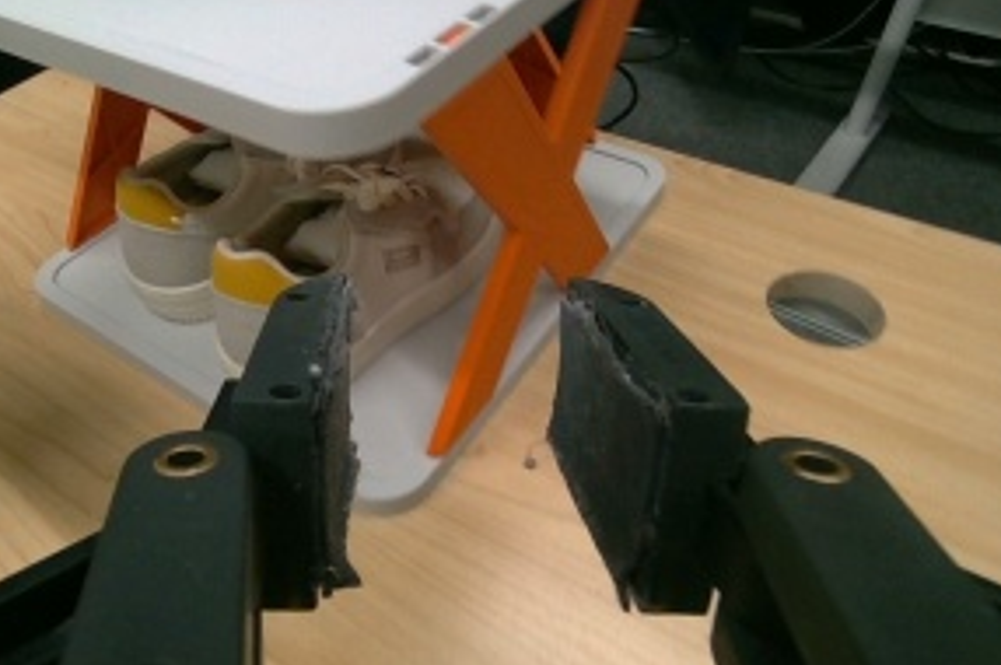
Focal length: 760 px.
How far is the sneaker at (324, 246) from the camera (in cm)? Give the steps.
True size ≈ 7.7 cm
Edges: (284, 193), (394, 338)
Size in the image = √((394 − 284)² + (338 − 193)²) = 182 px
Distance from the camera = focal length × true size ÷ size in the image = 760 × 7.7 ÷ 182 = 32.2 cm
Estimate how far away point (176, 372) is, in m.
0.34
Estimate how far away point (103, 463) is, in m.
0.32
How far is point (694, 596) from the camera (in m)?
0.08
